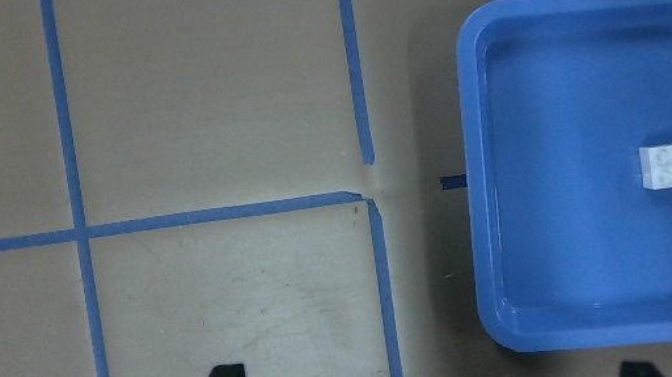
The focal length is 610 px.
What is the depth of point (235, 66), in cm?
49.0
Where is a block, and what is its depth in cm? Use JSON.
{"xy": [666, 162], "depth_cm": 46.2}
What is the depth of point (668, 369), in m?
0.488
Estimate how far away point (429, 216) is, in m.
0.489
